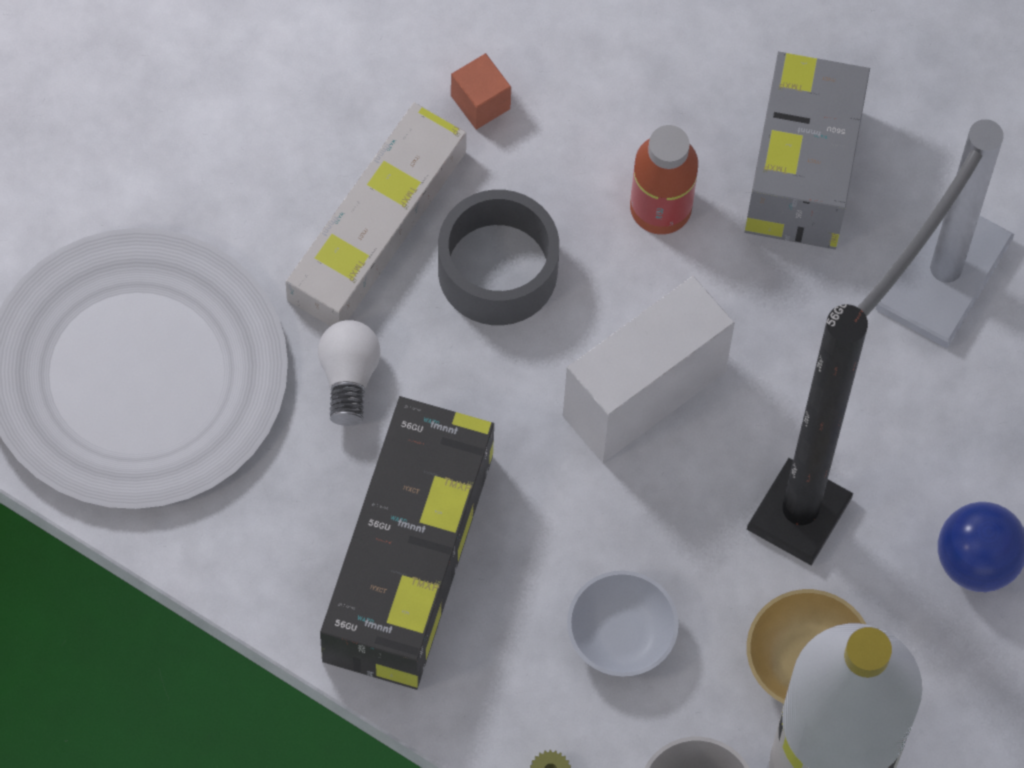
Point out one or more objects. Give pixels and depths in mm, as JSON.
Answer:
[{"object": "plate", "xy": [138, 368], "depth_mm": 3009}, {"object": "bottle", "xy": [664, 181], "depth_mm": 2986}]

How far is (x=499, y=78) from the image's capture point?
3.07 m

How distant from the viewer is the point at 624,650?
293.2 cm

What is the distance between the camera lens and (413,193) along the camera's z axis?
3.03m

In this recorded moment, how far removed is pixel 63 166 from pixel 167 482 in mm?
280

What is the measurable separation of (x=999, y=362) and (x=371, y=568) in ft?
1.69

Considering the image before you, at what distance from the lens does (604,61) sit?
3119mm

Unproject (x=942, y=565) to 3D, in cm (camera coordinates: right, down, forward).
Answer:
(31.7, 13.3, 293.4)

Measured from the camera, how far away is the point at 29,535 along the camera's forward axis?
151.79 inches

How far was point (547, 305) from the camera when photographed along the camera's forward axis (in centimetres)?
304.0

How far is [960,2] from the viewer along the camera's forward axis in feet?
10.32

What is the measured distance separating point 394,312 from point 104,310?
0.721 ft

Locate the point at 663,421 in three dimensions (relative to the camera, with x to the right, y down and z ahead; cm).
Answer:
(11.4, 2.8, 300.6)

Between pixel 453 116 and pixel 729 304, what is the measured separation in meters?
0.26

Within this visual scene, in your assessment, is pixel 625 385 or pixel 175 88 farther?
pixel 175 88

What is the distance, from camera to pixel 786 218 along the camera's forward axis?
3.03 m
